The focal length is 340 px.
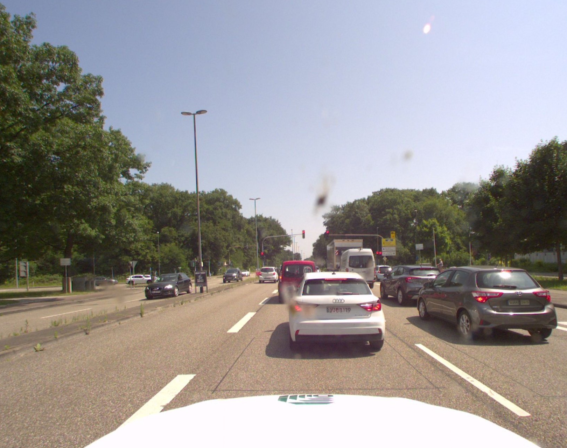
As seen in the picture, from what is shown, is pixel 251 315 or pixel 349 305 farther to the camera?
pixel 251 315

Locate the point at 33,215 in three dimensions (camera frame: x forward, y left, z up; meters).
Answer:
(22.02, 15.39, 0.39)

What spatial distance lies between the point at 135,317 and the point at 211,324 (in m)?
2.77

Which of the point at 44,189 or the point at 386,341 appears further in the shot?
the point at 44,189

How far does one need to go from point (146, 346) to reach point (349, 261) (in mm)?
16821

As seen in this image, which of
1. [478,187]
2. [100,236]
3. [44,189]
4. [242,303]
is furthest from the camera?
[100,236]

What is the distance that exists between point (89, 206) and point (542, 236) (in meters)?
26.9

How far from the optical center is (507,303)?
20.4 feet

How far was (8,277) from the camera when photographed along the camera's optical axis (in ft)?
235

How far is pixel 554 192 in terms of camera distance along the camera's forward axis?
18481 mm

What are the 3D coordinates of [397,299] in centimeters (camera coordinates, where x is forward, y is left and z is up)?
(1458, -509, -334)

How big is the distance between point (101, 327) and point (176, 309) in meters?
4.20

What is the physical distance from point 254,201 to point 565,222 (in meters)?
33.1

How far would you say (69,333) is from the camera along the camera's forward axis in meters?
7.31

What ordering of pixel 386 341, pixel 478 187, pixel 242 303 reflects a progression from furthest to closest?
1. pixel 478 187
2. pixel 242 303
3. pixel 386 341

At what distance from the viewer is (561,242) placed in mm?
19006

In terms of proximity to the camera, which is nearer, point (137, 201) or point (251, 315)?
point (251, 315)

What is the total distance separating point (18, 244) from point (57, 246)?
802 centimetres

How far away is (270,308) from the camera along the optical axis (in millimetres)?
12099

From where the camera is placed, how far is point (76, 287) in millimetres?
38583

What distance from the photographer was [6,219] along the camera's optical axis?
770 inches

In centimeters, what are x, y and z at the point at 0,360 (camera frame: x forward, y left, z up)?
(556, 462, -222)

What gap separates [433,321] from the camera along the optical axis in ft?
28.1
